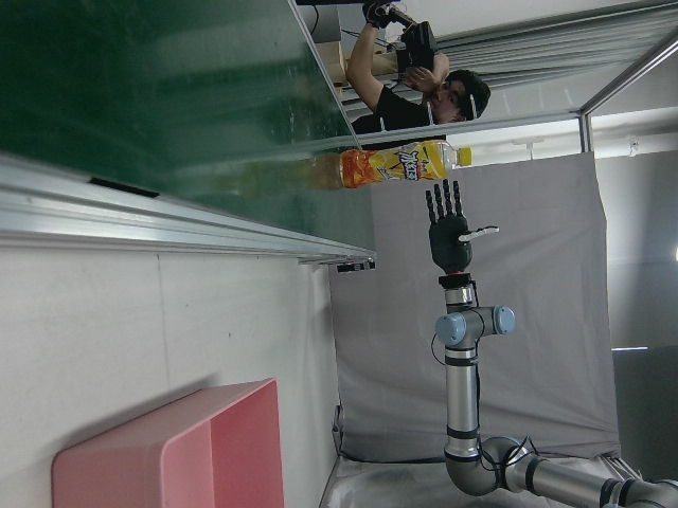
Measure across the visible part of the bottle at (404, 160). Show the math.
Actual size ≈ 6.6 cm
Endpoints: (403, 145), (407, 179)
Size in pixels = √((407 − 403)² + (179 − 145)²) = 34 px
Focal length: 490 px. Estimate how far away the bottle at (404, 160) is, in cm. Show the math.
Depth = focal length × actual size / size in pixels = 490 × 6.6 / 34 = 95.1 cm
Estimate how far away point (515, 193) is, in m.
1.66
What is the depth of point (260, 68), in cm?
38.9
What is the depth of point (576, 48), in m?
2.71
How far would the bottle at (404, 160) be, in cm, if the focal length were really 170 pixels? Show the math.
Depth = focal length × actual size / size in pixels = 170 × 6.6 / 34 = 33.0 cm
